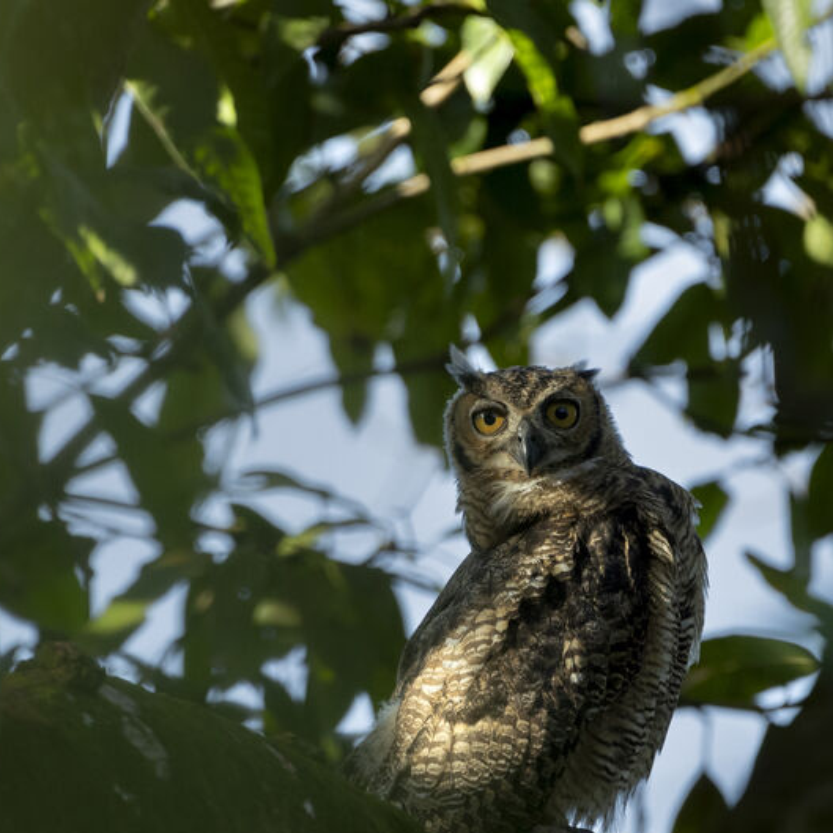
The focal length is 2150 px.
Quick check: width of the backlit leaf located at 744,670? Use meters. -> 0.07 m
